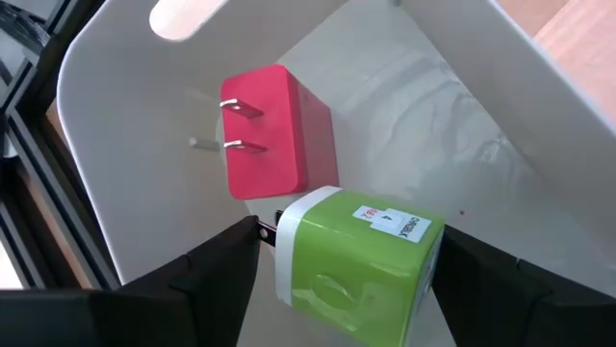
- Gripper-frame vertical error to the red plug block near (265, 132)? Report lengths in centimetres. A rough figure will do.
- 3 centimetres up
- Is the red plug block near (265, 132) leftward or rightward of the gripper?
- Left
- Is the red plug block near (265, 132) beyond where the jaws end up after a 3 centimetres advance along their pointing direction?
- No
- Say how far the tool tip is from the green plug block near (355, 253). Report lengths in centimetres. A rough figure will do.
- 4 centimetres
